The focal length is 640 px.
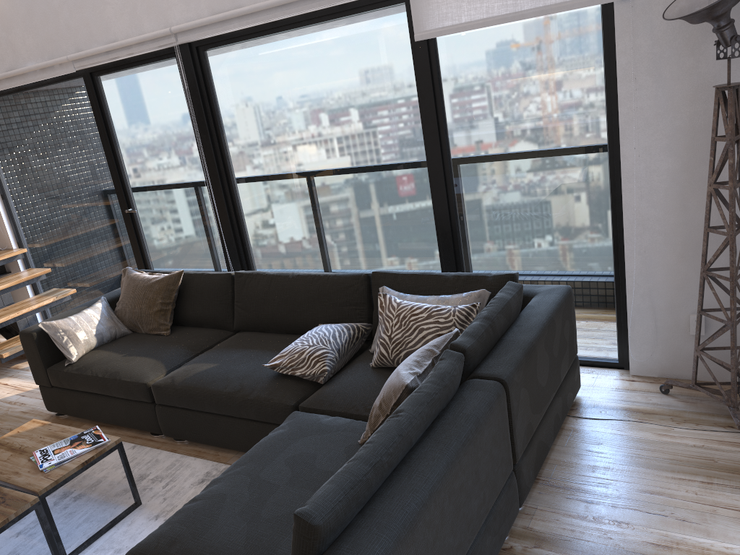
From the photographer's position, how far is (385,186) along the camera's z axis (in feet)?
12.3

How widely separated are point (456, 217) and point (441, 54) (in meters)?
0.86

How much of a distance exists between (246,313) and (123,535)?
1.42 meters

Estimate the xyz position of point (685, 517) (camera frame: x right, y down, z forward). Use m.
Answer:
(1.12, 0.82, 2.28)

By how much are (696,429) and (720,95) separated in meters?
1.38

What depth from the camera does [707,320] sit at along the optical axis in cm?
302

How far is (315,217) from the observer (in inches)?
160

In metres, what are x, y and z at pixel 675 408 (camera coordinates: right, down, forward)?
(1.40, 0.56, 2.94)

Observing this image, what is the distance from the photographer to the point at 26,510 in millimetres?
2409

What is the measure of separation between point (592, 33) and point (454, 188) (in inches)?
40.1

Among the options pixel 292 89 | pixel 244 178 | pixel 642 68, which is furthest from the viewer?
pixel 244 178

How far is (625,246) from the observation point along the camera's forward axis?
3091 mm

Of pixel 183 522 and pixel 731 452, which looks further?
pixel 731 452

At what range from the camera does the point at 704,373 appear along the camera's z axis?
3.11m

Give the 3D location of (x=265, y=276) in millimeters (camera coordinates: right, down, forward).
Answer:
(-609, -64, 3735)

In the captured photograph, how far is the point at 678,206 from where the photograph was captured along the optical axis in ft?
9.56

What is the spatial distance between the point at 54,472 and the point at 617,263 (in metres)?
2.73

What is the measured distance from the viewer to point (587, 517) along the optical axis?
7.76ft

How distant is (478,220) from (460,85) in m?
0.71

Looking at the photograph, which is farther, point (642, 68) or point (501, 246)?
point (501, 246)

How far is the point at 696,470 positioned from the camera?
251 cm

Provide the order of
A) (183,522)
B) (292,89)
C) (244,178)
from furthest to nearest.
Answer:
(244,178) > (292,89) > (183,522)

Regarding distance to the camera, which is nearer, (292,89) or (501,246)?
(501,246)
